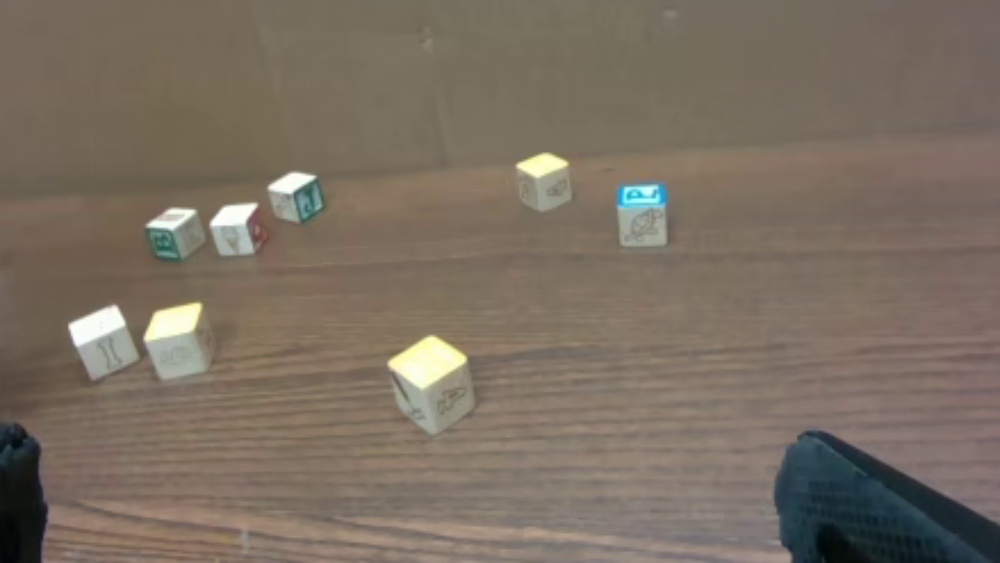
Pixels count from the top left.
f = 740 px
**With the camera looking straight north, which compass direction, west or east, leads from the whitish pretzel cube at (x=429, y=368) toward the blue-faced cube at (x=643, y=197)?**
east

**Suppose a toss meant for the whitish pretzel cube at (x=429, y=368) hit the blue-faced cube at (x=643, y=197) instead. Did it go wide to the right or left of the target, as seen by the camera?**
right

**Using a heat-style depth colormap where near is light and far is dark, would the whitish pretzel cube at (x=429, y=368) or the green-faced cube at (x=176, y=231) be the lighter patch? Answer the green-faced cube at (x=176, y=231) or the whitish pretzel cube at (x=429, y=368).**
the whitish pretzel cube

